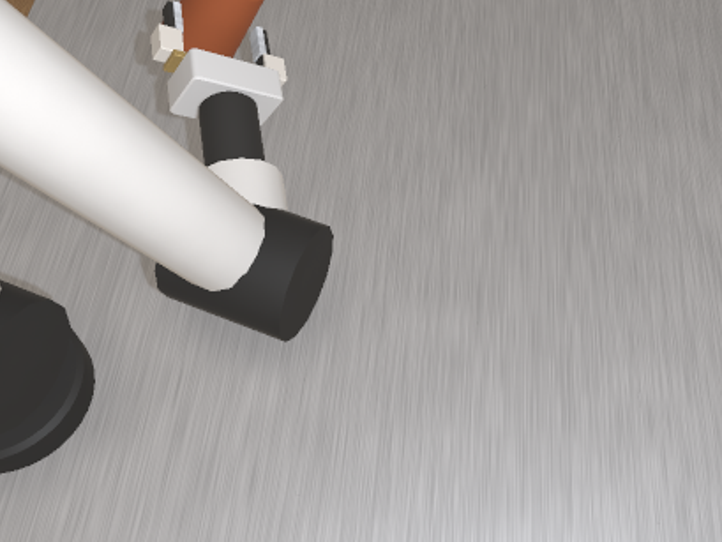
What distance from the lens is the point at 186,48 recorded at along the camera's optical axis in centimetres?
72.2

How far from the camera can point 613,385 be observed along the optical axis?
63.2 cm

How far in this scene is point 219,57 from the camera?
67.0 cm

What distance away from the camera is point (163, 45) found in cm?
66.7

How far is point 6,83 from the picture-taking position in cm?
40.6

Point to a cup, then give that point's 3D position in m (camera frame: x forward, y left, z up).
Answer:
(223,4), at (0.684, 0.112, 0.220)

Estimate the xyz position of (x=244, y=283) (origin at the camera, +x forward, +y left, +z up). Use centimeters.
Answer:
(58.6, 8.0, -0.8)

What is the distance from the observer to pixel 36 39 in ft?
1.382

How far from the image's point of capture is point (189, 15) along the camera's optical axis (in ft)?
2.309

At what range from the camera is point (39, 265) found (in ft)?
2.290
